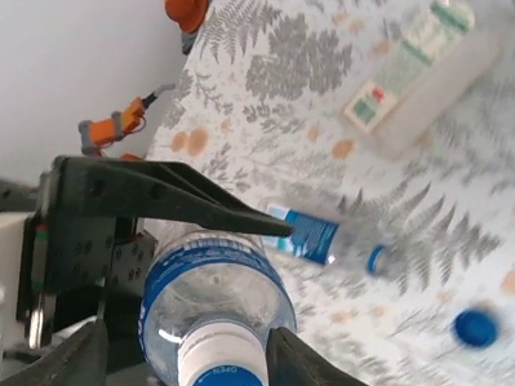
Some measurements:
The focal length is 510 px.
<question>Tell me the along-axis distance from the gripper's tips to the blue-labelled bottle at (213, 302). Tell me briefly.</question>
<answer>Looks like 1.3 in.</answer>
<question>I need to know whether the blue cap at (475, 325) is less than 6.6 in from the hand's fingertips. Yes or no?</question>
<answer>No</answer>
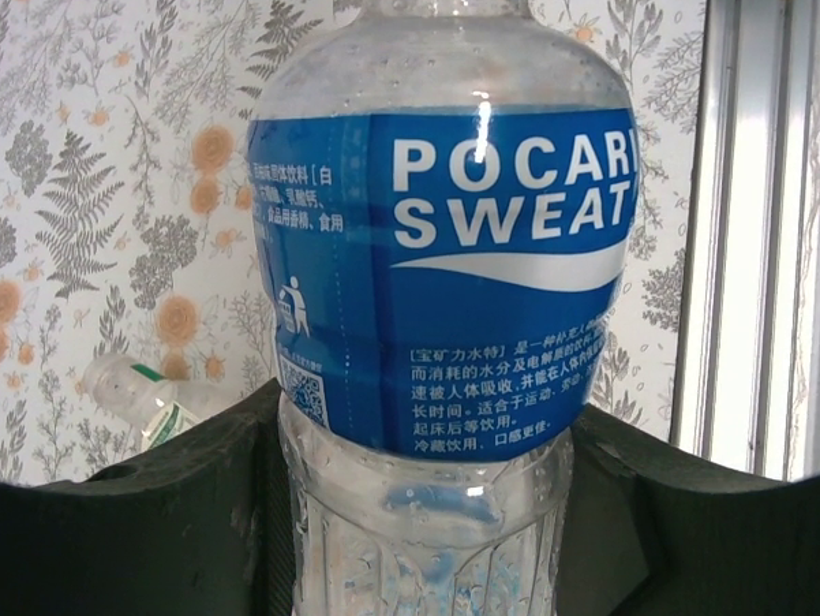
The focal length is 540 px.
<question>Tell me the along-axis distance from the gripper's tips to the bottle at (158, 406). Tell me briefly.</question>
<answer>Looks like 4.2 in.</answer>
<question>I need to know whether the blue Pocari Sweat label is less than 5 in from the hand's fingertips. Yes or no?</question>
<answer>Yes</answer>
